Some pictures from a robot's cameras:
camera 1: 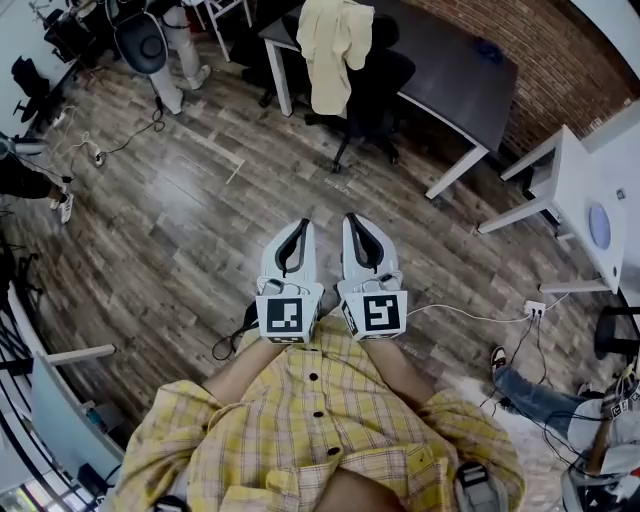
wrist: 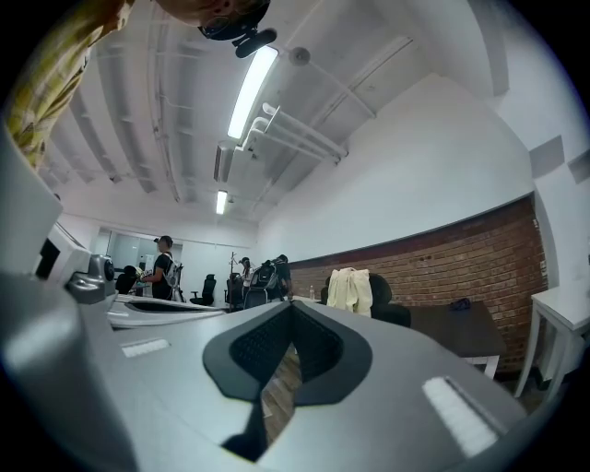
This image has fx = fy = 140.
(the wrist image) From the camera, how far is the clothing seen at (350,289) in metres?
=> about 0.57 meters
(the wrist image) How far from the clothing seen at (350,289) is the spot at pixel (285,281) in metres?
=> about 1.33 meters
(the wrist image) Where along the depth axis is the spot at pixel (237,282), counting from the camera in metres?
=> about 3.61 meters
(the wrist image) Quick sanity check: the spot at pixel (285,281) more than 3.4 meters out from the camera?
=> no
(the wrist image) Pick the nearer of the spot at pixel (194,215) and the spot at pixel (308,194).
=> the spot at pixel (308,194)
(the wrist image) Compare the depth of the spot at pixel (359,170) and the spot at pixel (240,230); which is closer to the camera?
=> the spot at pixel (359,170)
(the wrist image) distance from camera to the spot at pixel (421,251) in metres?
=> about 1.06 meters
